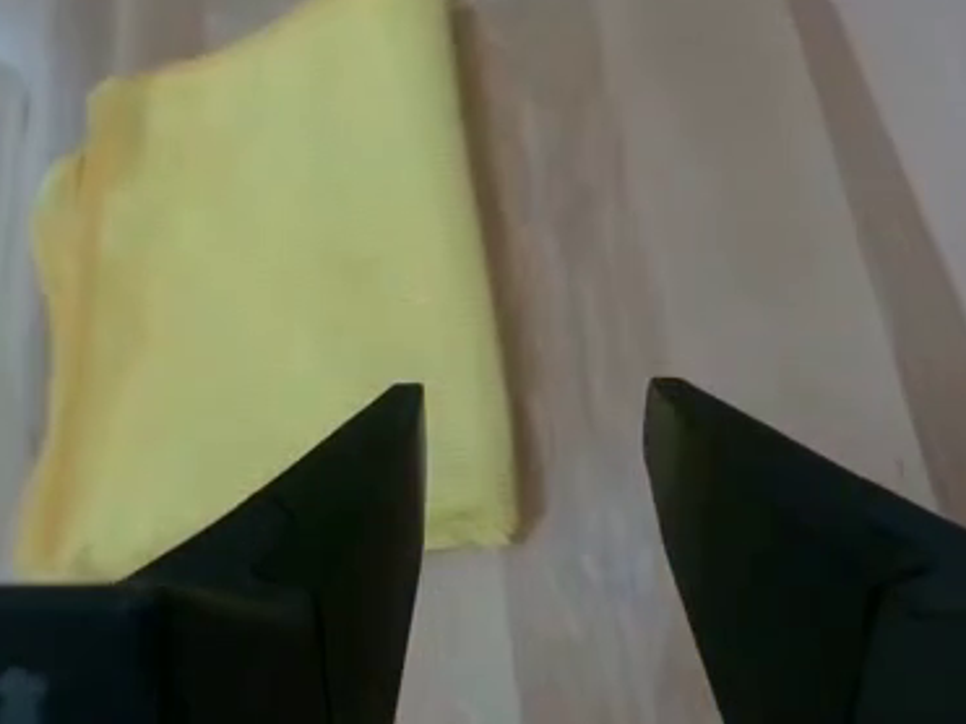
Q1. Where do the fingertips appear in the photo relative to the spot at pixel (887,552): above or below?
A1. above

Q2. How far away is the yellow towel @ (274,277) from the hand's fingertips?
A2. 15.0 centimetres

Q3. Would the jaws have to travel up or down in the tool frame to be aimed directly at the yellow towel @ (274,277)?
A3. down

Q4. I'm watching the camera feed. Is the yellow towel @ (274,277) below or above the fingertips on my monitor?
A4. above

